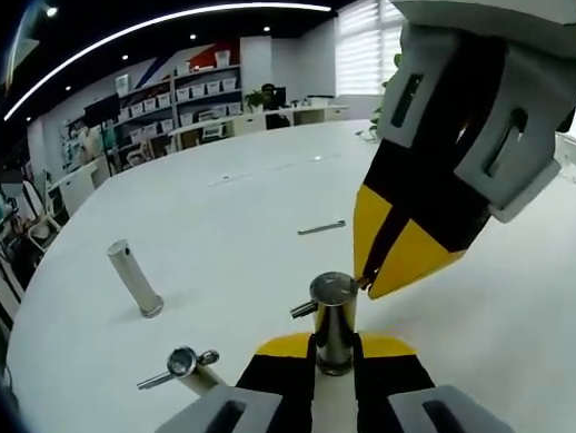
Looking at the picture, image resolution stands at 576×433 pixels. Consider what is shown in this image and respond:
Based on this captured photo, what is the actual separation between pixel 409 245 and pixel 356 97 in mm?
4066

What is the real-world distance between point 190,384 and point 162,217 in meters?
0.318

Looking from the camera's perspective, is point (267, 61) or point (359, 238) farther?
point (267, 61)

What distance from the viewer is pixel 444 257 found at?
0.067 metres

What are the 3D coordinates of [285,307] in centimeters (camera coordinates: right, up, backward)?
(-0.4, -6.6, -16.3)

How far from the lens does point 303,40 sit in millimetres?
4387

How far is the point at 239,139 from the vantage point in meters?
0.906

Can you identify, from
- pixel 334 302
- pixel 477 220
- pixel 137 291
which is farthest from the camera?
pixel 137 291

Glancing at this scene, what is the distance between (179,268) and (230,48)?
5.668 meters

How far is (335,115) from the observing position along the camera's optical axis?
3.037 metres

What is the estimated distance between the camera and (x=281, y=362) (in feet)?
0.247

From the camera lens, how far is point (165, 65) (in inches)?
153.73

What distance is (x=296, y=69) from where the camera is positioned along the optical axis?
15.847 feet

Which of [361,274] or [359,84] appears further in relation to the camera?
[359,84]

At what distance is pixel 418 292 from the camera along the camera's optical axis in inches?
6.02

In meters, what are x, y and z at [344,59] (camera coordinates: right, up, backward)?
(0.856, 2.824, -3.443)

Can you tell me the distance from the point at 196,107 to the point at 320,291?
17.427 feet
